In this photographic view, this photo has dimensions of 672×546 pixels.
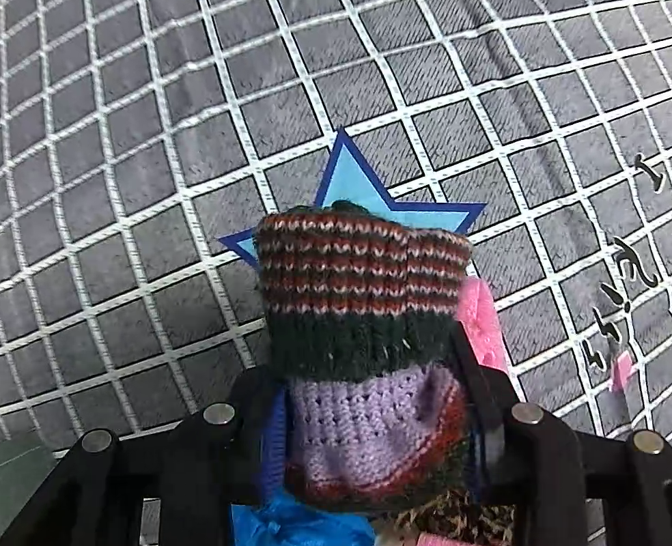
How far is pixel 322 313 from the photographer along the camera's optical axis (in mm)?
85

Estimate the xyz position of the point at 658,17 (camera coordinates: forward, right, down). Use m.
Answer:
(0.216, 0.261, -0.203)

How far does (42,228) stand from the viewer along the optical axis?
0.240 metres

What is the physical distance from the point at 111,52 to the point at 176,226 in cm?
14.0

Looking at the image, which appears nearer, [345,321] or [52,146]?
[345,321]

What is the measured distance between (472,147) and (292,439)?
205 millimetres

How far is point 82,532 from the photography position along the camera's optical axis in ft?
0.161

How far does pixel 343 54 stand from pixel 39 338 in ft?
0.937

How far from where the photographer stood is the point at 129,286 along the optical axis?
0.241m

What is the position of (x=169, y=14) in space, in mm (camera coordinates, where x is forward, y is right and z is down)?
(233, -120, -174)

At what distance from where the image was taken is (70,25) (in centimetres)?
23.1

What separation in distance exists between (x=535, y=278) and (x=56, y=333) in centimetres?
31.8

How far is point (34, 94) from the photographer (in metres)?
0.236

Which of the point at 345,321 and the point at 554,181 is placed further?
the point at 554,181

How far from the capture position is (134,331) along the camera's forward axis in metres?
0.242

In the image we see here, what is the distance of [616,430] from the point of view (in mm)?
236

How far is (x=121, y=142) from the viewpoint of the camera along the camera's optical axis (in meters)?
0.237

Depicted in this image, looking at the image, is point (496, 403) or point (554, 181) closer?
point (496, 403)

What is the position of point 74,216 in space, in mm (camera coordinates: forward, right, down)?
(240, -176, -32)

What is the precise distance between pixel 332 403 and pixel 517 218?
19.4 cm

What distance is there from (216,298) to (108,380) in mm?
100
